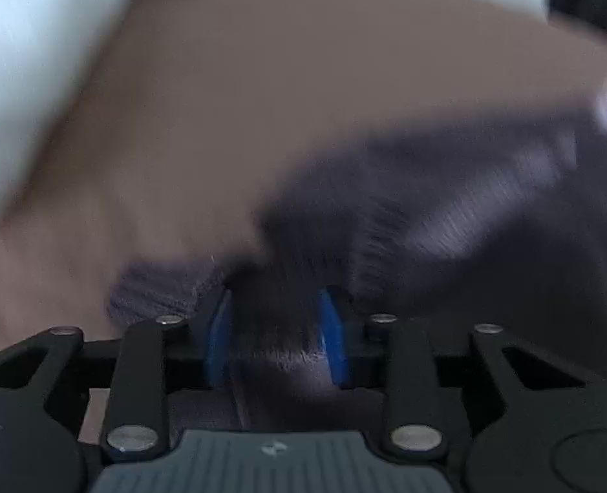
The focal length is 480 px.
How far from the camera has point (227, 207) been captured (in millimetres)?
224

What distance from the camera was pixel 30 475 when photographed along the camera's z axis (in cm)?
5.2

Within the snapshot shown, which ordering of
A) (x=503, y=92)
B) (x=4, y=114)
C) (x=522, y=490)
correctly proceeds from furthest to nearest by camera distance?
(x=503, y=92)
(x=4, y=114)
(x=522, y=490)

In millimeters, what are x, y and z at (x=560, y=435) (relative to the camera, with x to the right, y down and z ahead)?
(40, 30, 63)

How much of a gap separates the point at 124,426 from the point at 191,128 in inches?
8.10

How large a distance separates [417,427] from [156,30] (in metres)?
0.303

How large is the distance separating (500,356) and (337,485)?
4.7 centimetres

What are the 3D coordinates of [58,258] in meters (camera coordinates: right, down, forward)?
(-0.105, 0.006, 0.189)

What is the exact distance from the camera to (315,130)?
26.7cm

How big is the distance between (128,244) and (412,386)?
15.5cm

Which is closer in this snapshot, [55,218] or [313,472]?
[313,472]

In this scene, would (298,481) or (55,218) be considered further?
(55,218)

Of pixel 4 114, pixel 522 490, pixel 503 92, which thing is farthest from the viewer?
pixel 503 92

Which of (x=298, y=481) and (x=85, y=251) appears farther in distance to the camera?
(x=85, y=251)

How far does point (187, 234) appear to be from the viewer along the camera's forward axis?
0.211 metres

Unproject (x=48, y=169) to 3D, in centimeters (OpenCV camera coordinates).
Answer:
(-12.4, -3.6, 21.0)

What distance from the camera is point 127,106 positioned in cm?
24.6

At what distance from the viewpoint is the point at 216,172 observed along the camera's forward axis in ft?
0.770

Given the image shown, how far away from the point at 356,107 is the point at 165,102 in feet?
0.377

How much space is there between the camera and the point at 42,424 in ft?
0.203

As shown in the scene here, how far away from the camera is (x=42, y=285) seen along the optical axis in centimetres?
18.1

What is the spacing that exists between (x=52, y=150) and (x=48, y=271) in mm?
70

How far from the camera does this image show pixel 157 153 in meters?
0.233
